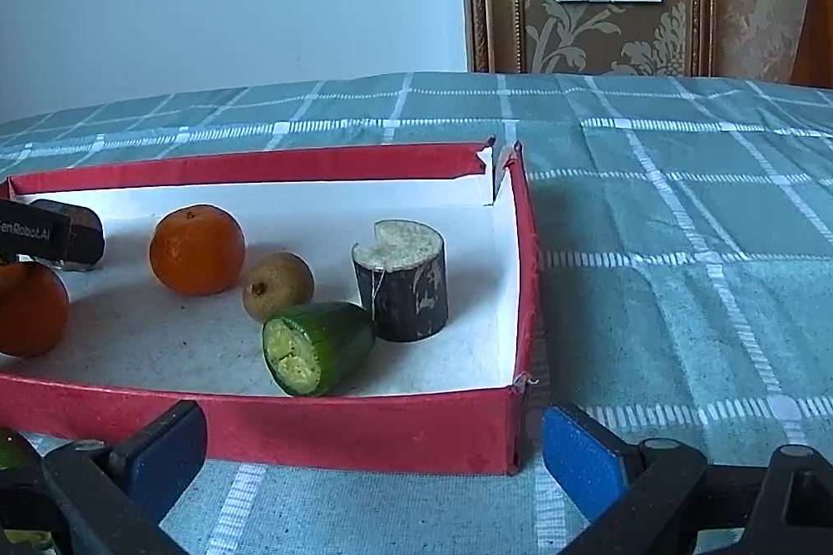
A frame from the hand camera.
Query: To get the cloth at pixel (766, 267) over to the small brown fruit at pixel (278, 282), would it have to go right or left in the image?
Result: left
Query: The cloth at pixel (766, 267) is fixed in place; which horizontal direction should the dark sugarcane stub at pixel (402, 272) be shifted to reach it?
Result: right
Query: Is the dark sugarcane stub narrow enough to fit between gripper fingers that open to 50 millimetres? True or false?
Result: True.
